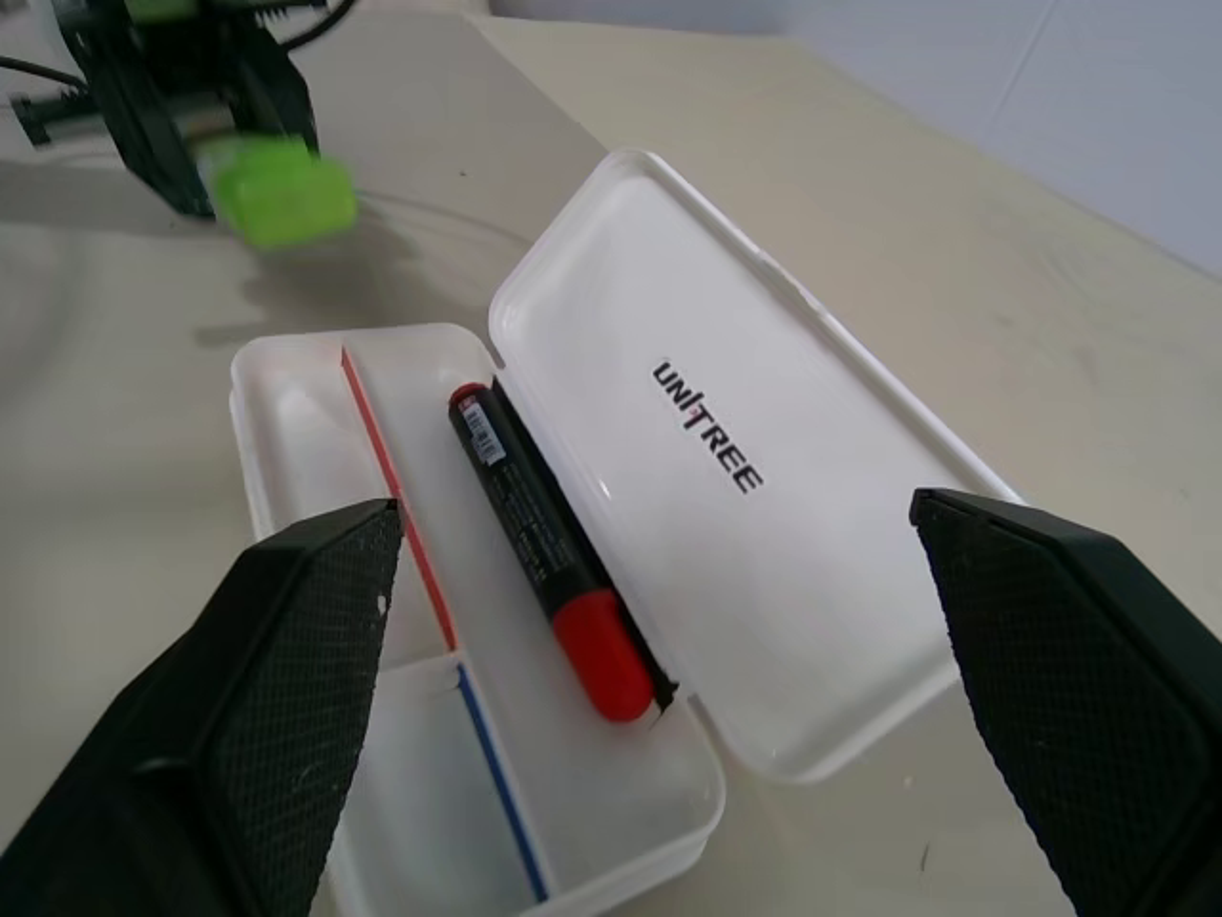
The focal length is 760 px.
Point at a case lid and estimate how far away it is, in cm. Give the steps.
Location: (736, 453)
Edge pixels: (618, 585), (856, 340)
Apparent span = √((856 − 618)² + (585 − 340)²) = 342 px
Actual span ≈ 8.4 cm
Distance = focal length × actual span ÷ apparent span = 760 × 8.4 ÷ 342 = 18.7 cm
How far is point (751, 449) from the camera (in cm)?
17.8
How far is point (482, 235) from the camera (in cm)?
33.8
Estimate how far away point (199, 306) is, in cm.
26.2
